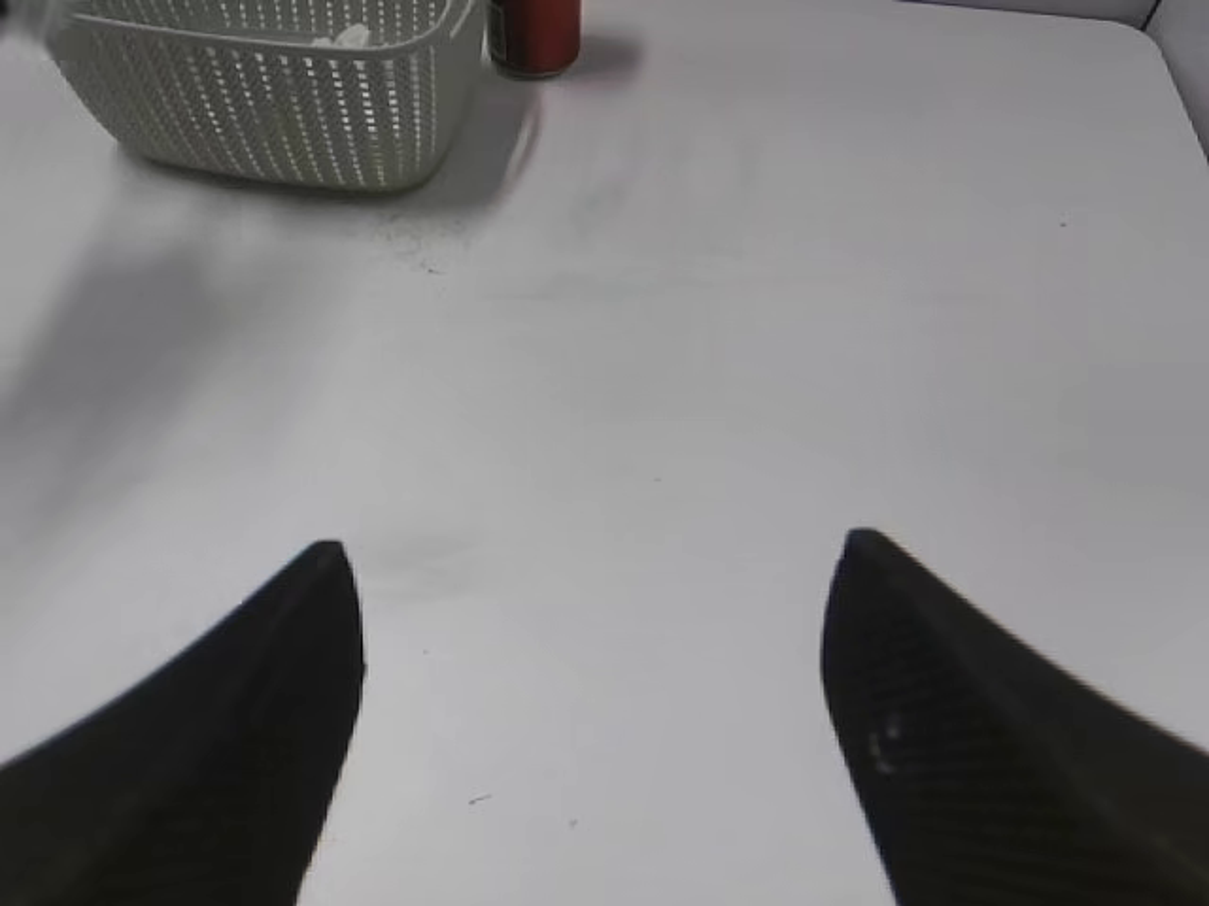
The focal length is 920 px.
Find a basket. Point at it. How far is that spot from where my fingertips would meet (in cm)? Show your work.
Where the fingertips would meet: pixel (599, 612), depth ≈ 12.1 cm
Basket: pixel (216, 85), depth ≈ 41.0 cm
Ahead = object depth − fingertip depth = 41.0 − 12.1 = 28.9 cm
Right of the fingertips ≈ -17.1 cm
Down from the fingertips ≈ -17.2 cm
Total distance = √(ahead² + right² + down²) = √(28.9² + (-17.1)² + (-17.2)²) = 37.7 cm
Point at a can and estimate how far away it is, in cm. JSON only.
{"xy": [531, 33], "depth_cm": 49.0}
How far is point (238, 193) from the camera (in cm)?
46.6
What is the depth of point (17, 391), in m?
0.39
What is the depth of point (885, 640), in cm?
10.1
